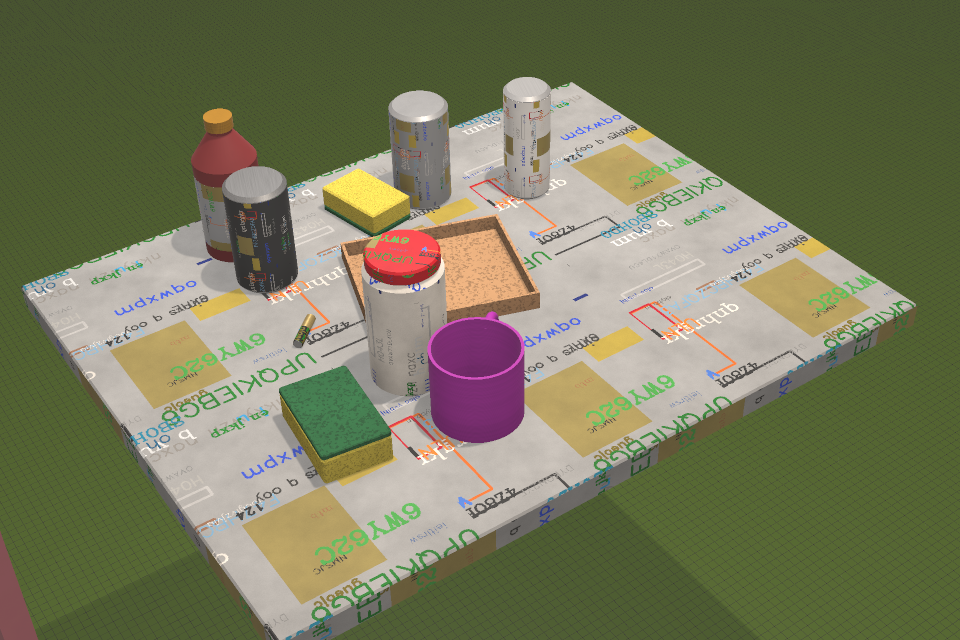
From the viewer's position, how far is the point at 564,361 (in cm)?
136.1

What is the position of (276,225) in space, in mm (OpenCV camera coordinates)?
(-208, -97, 1407)

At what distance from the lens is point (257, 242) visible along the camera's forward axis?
4.627 ft

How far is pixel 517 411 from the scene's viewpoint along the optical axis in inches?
50.21

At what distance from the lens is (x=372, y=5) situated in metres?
3.719

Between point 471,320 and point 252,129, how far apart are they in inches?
80.81

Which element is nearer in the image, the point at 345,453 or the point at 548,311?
the point at 345,453

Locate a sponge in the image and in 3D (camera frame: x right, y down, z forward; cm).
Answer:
[366, 203], at (-12.6, -13.0, 153.0)

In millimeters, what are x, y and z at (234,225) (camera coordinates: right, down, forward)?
(-251, -97, 1406)

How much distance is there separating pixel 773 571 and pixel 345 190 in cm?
101.0

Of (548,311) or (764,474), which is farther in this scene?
(764,474)

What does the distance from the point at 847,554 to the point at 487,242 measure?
3.225ft

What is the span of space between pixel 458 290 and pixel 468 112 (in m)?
1.874

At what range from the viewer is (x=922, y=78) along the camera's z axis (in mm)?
3348

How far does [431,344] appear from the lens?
1264 mm

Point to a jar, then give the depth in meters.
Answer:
(402,308), 1.250 meters

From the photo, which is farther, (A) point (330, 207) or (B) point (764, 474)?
(B) point (764, 474)

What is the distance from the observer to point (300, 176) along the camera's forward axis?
306.2 centimetres

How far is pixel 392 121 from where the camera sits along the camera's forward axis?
151.4cm
